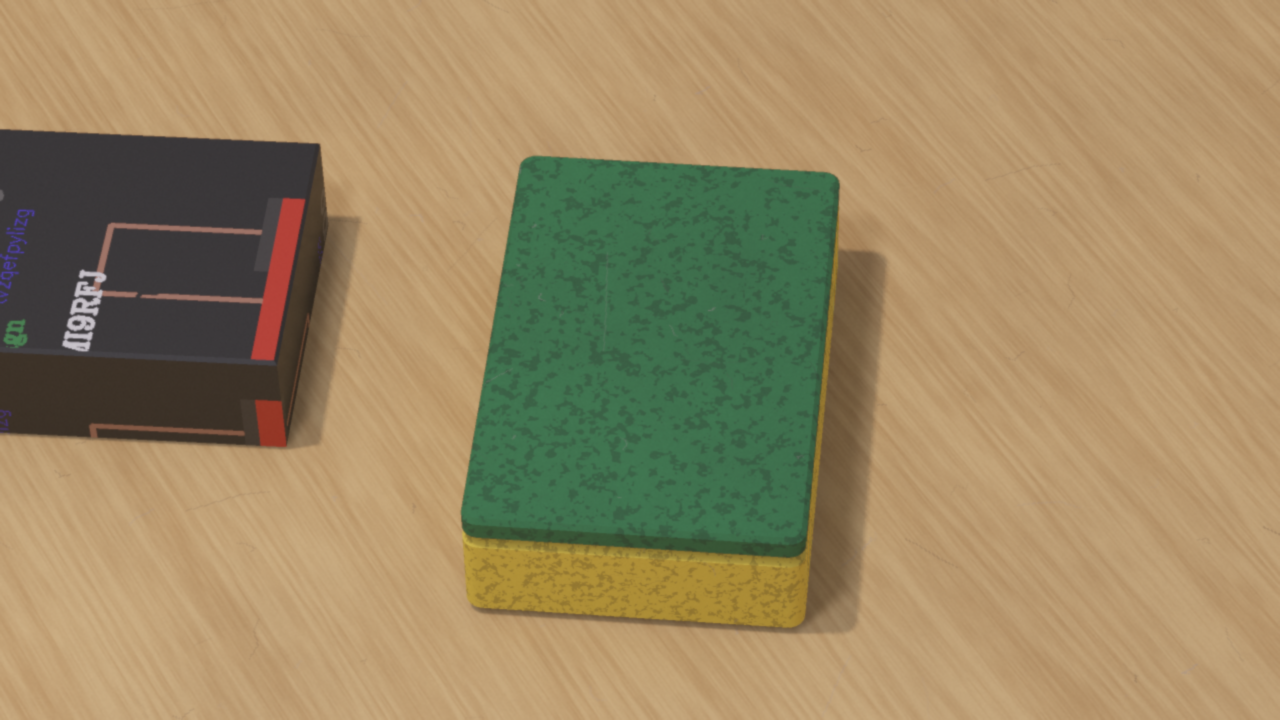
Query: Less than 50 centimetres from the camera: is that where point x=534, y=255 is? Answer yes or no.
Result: No.
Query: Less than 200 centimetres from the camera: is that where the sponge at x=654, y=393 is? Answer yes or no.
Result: Yes.
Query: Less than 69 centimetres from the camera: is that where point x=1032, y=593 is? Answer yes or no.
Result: No.
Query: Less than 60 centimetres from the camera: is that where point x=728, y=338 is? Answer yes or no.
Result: No.
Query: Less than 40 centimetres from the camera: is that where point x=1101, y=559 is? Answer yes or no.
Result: No.
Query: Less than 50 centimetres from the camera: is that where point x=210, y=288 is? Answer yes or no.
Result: No.
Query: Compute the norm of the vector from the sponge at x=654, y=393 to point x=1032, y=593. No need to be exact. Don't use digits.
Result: Nine centimetres.
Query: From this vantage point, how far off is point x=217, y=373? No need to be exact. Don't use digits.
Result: Eighty-nine centimetres.
